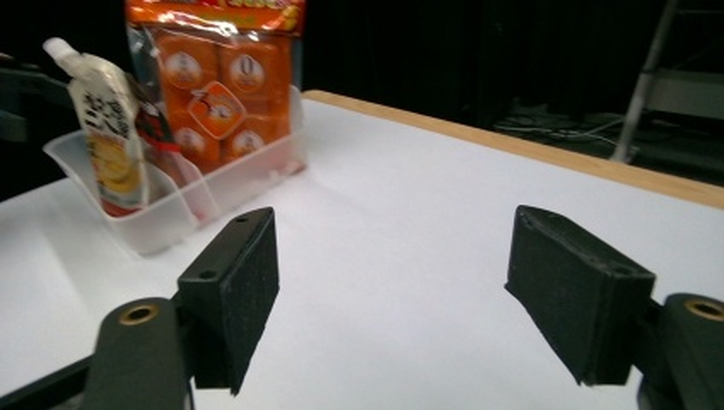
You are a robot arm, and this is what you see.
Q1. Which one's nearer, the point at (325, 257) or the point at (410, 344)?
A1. the point at (410, 344)

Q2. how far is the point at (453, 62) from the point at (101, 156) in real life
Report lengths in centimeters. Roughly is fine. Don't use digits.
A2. one hundred fifty-two centimetres

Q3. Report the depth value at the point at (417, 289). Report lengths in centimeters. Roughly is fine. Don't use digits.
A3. twenty-eight centimetres

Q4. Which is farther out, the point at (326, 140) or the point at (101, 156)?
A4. the point at (326, 140)

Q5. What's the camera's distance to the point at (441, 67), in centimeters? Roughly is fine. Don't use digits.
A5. one hundred sixty-two centimetres

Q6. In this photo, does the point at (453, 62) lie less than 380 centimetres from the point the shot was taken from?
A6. yes

